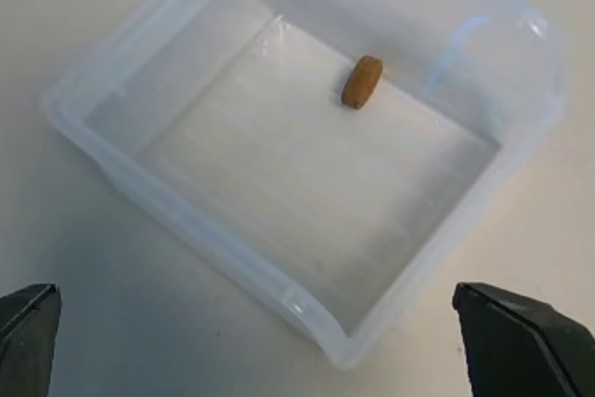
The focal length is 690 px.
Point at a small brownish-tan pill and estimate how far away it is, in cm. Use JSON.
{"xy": [362, 82], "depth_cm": 22.5}
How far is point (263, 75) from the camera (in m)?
0.243
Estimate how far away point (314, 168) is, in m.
0.225
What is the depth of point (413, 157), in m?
0.221
